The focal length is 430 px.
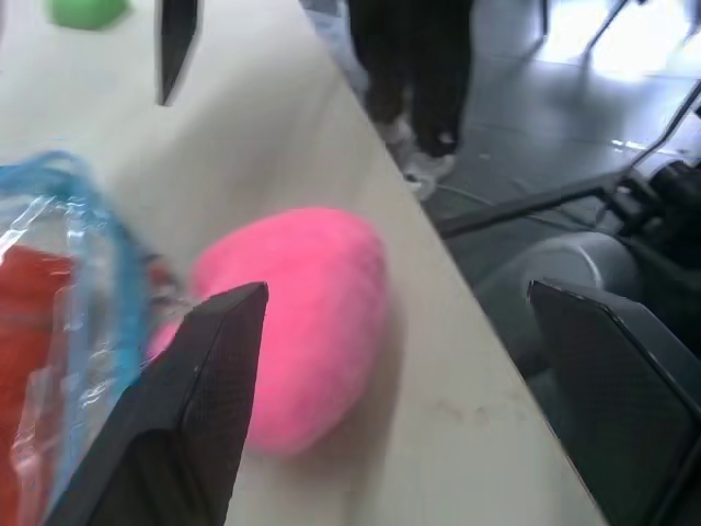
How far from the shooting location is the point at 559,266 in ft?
1.22

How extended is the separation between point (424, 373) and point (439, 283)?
0.158ft

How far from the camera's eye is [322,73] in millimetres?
341

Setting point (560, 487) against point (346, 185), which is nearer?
point (560, 487)

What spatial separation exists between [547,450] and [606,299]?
0.383 ft

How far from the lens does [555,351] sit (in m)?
0.09

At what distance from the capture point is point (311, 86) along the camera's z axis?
330mm

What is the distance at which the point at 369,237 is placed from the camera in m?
0.18

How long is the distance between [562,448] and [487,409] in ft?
0.10

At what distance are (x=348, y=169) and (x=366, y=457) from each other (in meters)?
0.17

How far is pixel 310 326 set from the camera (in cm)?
14.9

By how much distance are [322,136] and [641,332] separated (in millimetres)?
254

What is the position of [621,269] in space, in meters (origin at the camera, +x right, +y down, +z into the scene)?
(0.231, 0.004, 0.364)

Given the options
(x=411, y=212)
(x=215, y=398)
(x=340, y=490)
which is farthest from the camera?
(x=411, y=212)

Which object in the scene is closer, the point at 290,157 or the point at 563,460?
the point at 563,460

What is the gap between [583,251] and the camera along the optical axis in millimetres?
369

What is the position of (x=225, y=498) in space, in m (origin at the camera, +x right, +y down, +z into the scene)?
(-0.020, 0.038, 0.070)

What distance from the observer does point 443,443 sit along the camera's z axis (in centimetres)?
17.0

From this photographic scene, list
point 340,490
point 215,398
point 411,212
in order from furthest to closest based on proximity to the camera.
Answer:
point 411,212
point 340,490
point 215,398

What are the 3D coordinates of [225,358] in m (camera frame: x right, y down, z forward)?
(-0.021, 0.015, 0.071)

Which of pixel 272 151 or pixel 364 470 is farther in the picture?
pixel 272 151

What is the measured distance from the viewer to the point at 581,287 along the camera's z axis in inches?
3.55
